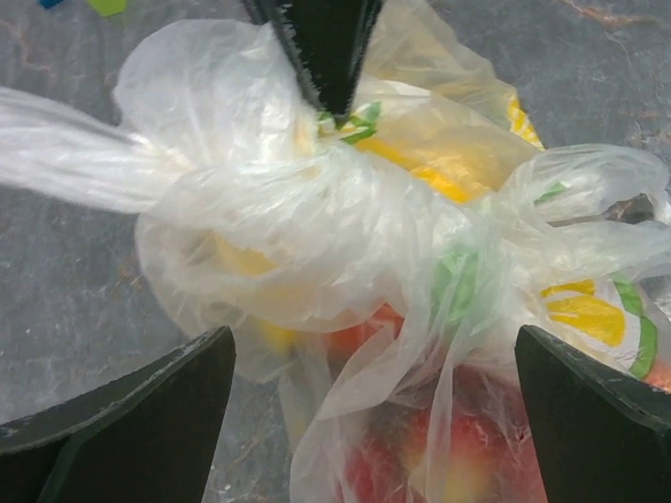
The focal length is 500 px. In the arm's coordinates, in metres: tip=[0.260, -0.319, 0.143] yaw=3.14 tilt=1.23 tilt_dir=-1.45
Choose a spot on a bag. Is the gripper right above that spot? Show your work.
Bag: at (375, 246)
Where the gripper would land: (459, 386)
Gap right in the image: about 0.006 m (as if seen from straight overhead; perspective puts the point's pixel left of the landing spot)
Gap up in the image: about 0.024 m
Image right, in the arm's axes = (cos(yaw), sin(yaw)) = (cos(3.14), sin(3.14)) = (-1.000, 0.002)
Image up, in the arm's axes = (-sin(yaw), cos(yaw)) = (-0.002, -1.000)
Move = gap right * image right + gap up * image up = 0.006 * (-1.000, 0.002) + 0.024 * (-0.002, -1.000) = (-0.006, -0.024) m
Goal = tip + move = (0.260, -0.319) + (-0.006, -0.024) = (0.254, -0.343) m
Distance to move = sqrt((-0.006)^2 + (-0.024)^2) = 0.025 m
Lined up (within 0.02 m)? 0.025 >= 0.02, so no
